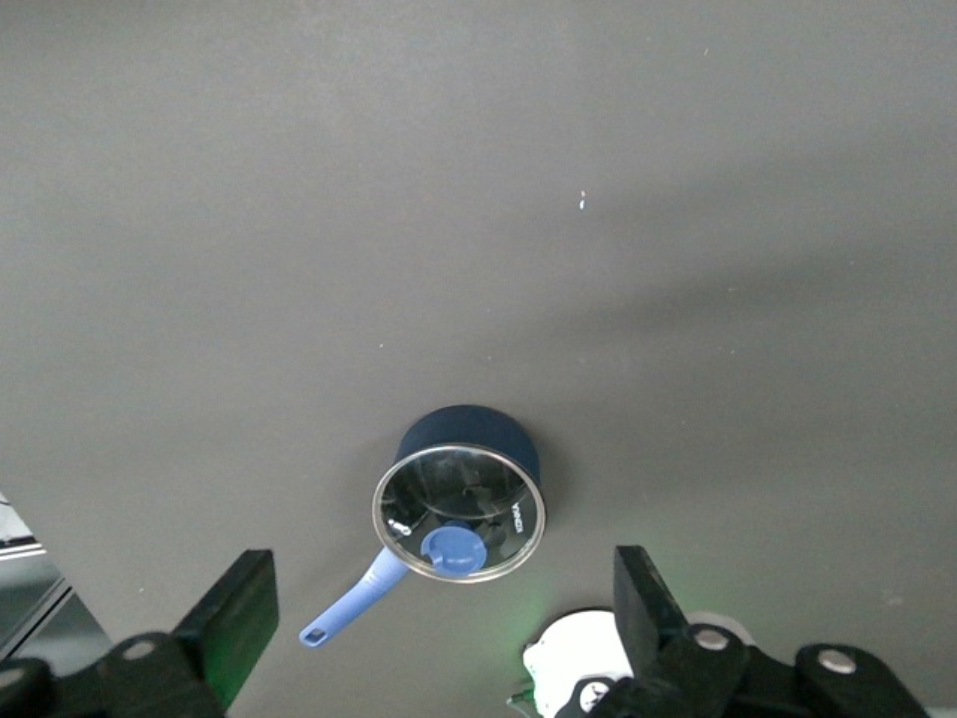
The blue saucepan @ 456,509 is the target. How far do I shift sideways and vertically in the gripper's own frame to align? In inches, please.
left by 0.7 inches; down by 4.8 inches
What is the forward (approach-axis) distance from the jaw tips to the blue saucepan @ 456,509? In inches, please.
16.4 inches
